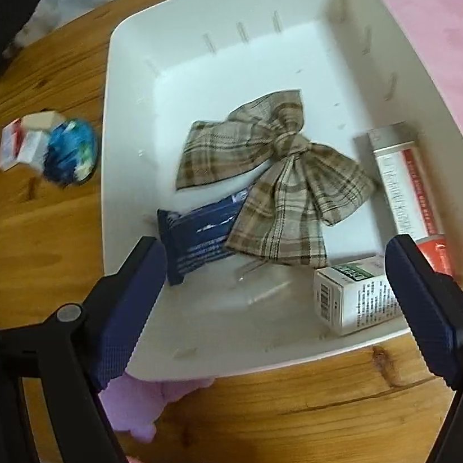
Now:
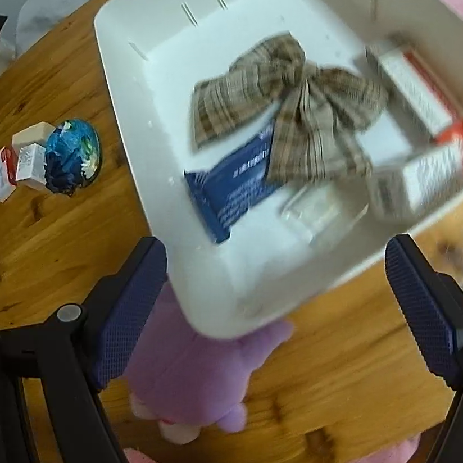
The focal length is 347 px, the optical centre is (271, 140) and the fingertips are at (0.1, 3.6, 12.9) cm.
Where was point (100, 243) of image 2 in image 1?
[76, 241]
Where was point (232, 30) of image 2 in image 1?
[247, 71]
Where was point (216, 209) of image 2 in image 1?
[176, 255]
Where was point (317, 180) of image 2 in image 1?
[270, 261]
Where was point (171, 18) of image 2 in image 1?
[192, 43]
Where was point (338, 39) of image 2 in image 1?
[347, 110]
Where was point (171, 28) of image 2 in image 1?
[190, 52]
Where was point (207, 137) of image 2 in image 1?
[186, 184]
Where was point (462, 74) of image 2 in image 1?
[453, 185]
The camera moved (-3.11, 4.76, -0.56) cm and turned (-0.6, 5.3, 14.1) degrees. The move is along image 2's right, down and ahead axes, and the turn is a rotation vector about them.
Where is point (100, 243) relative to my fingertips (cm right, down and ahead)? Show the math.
Same point in image 1: (76, 241)
Lens distortion: too large to triangulate
Estimated depth ≈ 28.4 cm
Right of the camera ≈ -15.9 cm
Down from the camera ≈ 9.6 cm
Offset = (right, down, depth) − fingertips = (-15.9, 9.6, 28.4) − (0.1, 3.6, 12.9) = (-16.0, 6.0, 15.5) cm
Would closing now pinch that exact spot? no
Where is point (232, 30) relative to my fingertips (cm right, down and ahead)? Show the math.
Same point in image 1: (247, 71)
Lens distortion: too large to triangulate
Estimated depth ≈ 31.6 cm
Right of the camera ≈ -3.7 cm
Down from the camera ≈ -10.4 cm
Offset = (right, down, depth) − fingertips = (-3.7, -10.4, 31.6) − (0.1, 3.6, 12.9) = (-3.8, -14.0, 18.7) cm
Would closing now pinch that exact spot? no
